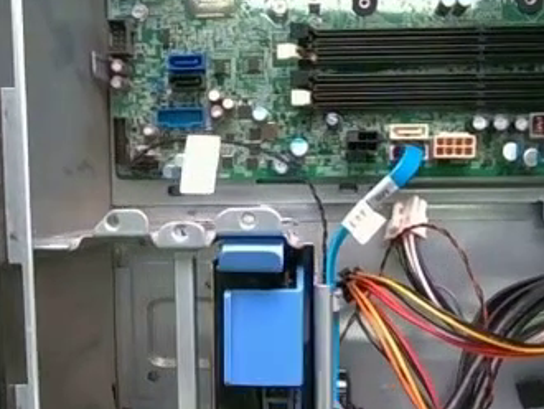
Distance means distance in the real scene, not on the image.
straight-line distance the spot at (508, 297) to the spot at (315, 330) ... 132 mm
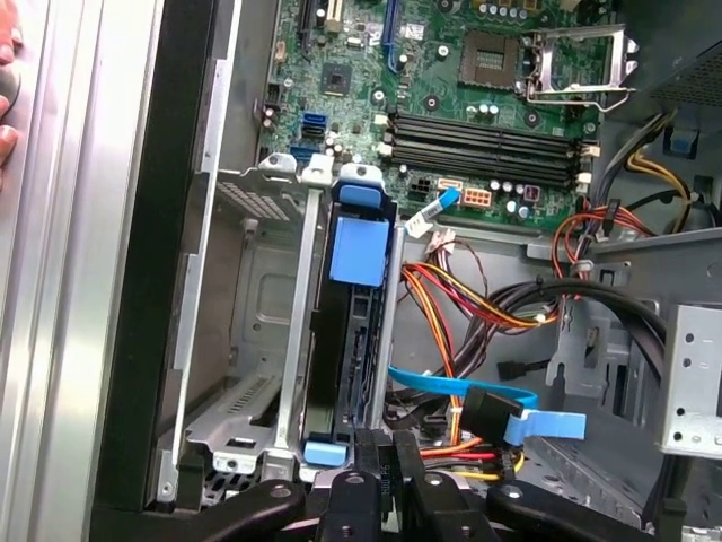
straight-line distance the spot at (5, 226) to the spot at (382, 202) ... 320 mm
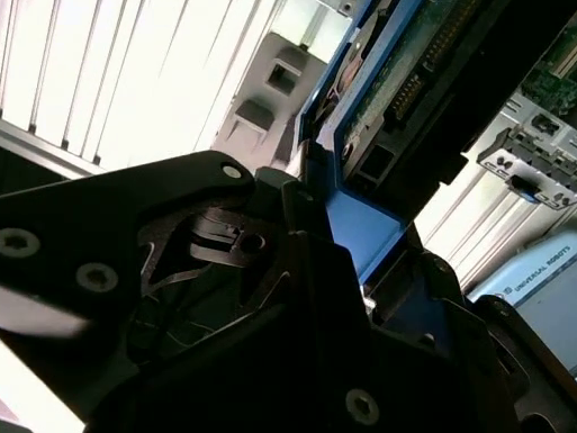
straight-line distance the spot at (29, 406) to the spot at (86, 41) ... 493 mm
